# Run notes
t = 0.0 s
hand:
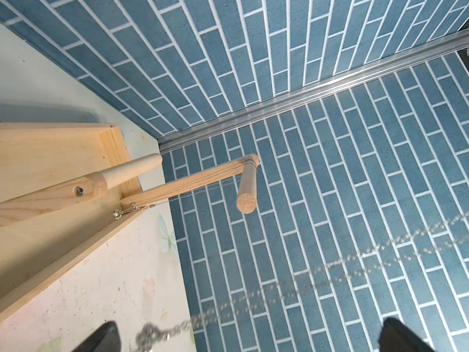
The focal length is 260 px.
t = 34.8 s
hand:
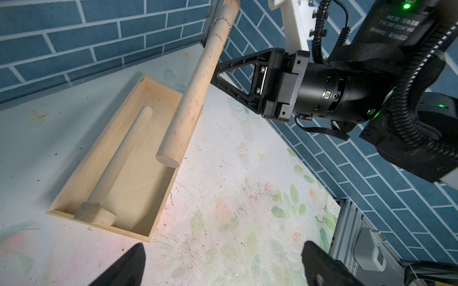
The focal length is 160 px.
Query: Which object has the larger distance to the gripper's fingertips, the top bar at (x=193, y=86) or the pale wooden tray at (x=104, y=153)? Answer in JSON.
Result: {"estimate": "pale wooden tray"}
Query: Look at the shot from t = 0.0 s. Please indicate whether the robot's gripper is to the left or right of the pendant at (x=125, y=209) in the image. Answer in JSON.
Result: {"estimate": "right"}
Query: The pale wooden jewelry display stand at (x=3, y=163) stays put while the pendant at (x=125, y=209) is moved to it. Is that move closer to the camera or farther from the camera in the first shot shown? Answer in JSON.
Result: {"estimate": "closer"}
